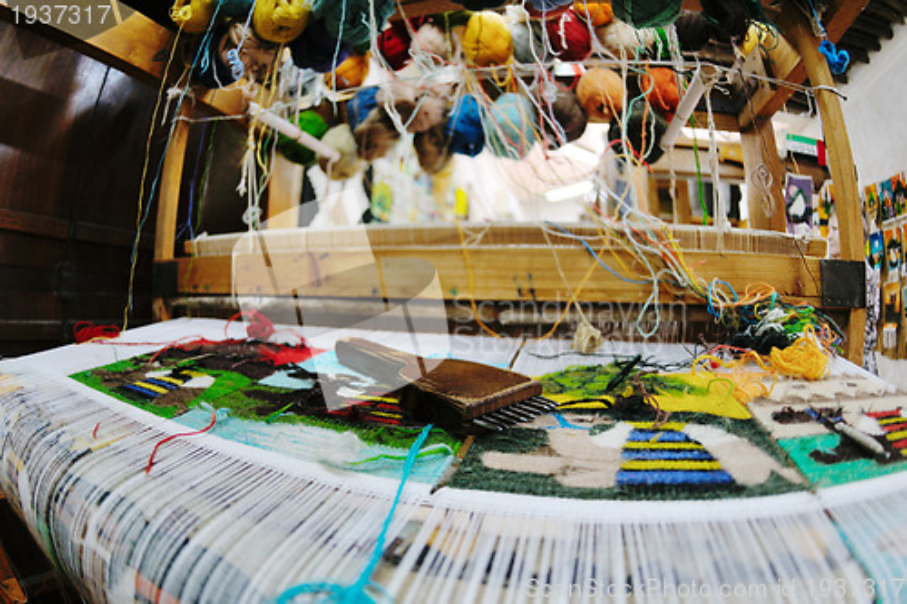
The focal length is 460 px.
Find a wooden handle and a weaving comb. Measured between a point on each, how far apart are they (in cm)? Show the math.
Wooden handle: at (376, 360), depth ≈ 48.4 cm
Weaving comb: at (448, 387), depth ≈ 38.8 cm
Offset across the image ≈ 7.8 cm
Depth offset = 48.4 − 38.8 = 9.6 cm
Straight-line distance = √(offset across the image² + depth offset²) = √(7.8² + 9.6²) = 12.4 cm
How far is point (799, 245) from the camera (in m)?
0.714
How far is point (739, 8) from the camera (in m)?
0.584
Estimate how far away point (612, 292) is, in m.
0.700
